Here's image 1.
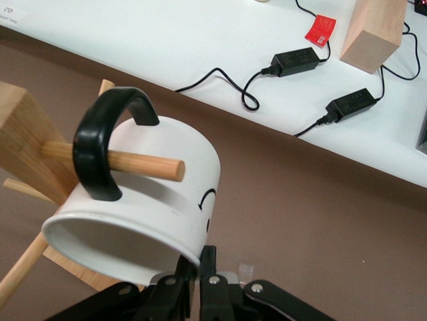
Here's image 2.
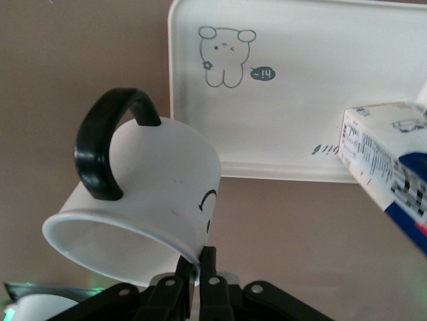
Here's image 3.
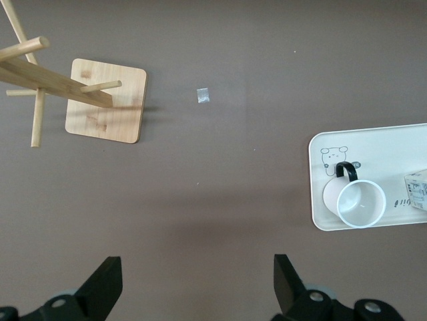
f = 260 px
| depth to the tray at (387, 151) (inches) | 22.1 |
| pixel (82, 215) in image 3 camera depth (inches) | 23.1 |
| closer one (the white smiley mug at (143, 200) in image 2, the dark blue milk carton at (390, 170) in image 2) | white smiley mug |
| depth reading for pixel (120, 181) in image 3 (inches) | 22.8 |
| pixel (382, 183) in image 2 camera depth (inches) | 10.4 |
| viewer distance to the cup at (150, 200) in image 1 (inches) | 4.9 |
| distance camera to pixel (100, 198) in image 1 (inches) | 4.6 |
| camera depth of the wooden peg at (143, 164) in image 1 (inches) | 4.3 |
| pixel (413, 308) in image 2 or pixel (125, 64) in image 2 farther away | pixel (413, 308) in image 2 |
